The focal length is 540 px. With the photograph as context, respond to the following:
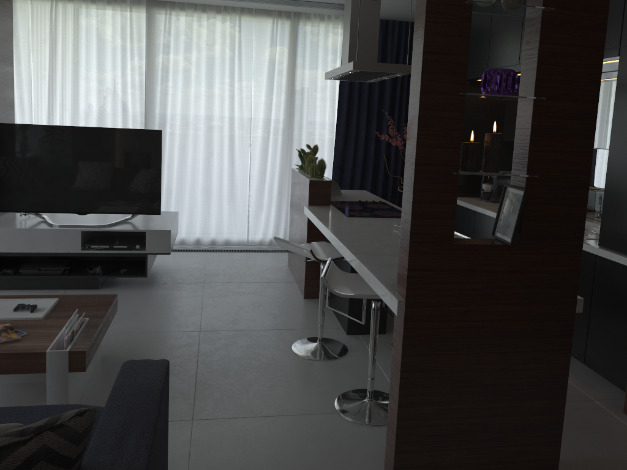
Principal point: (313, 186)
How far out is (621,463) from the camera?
2.36 meters

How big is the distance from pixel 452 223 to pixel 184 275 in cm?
331

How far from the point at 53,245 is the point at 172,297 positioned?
0.99m

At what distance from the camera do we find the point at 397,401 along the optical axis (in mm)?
2109

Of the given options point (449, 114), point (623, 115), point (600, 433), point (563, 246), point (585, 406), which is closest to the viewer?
point (449, 114)

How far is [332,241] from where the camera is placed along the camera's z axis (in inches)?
126

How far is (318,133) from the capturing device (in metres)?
6.00

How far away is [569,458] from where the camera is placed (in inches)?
93.7

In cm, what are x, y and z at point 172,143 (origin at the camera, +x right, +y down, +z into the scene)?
(-149, -46, 571)

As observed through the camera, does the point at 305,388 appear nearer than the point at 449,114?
No

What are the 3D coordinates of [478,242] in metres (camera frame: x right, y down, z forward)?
(0.64, 0.22, 2.10)

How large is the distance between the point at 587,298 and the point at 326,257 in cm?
162

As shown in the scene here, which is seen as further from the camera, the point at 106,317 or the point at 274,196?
the point at 274,196

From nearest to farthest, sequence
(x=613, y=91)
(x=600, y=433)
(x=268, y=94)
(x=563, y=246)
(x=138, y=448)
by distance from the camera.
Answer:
1. (x=138, y=448)
2. (x=563, y=246)
3. (x=600, y=433)
4. (x=613, y=91)
5. (x=268, y=94)

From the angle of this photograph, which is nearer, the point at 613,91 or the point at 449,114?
the point at 449,114

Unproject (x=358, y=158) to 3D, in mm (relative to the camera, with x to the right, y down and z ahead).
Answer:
(502, -319, 6037)

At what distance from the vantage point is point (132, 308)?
395cm

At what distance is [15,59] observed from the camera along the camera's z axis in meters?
5.36

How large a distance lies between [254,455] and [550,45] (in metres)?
2.03

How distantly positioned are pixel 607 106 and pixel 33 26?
17.1 feet

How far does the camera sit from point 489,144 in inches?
80.9

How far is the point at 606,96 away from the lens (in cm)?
385

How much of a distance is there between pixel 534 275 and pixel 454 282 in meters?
0.34
